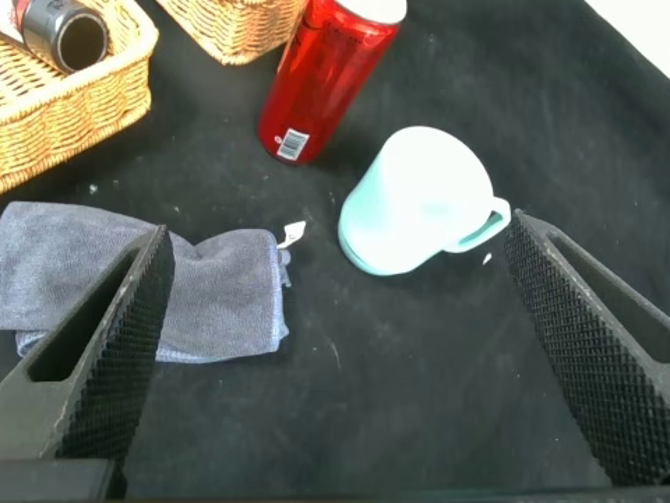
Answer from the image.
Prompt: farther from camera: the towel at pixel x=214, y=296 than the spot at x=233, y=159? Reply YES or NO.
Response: NO.

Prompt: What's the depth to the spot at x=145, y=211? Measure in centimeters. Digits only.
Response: 29.8

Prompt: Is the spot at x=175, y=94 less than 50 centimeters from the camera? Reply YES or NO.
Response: YES.

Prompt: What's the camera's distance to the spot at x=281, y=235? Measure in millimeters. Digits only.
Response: 331

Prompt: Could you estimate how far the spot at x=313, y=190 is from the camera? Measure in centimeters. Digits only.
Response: 36.0

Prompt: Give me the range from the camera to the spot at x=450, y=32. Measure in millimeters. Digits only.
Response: 517

